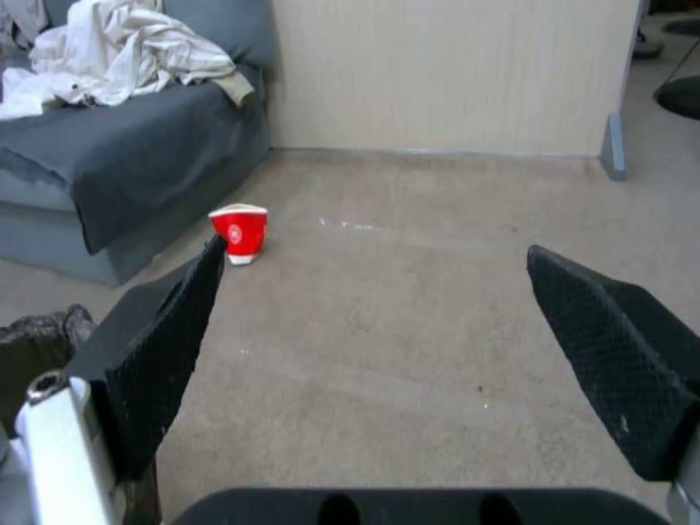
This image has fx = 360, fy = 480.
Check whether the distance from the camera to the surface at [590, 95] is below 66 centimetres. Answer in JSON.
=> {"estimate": false}
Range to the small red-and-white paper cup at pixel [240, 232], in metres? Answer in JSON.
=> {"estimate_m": 0.890}
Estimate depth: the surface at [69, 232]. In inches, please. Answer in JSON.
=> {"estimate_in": 33.3}
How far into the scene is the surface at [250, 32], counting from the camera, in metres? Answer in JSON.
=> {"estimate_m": 1.171}
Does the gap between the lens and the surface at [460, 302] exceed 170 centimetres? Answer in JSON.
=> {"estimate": false}
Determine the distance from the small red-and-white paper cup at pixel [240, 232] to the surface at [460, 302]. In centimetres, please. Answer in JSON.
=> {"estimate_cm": 53.8}
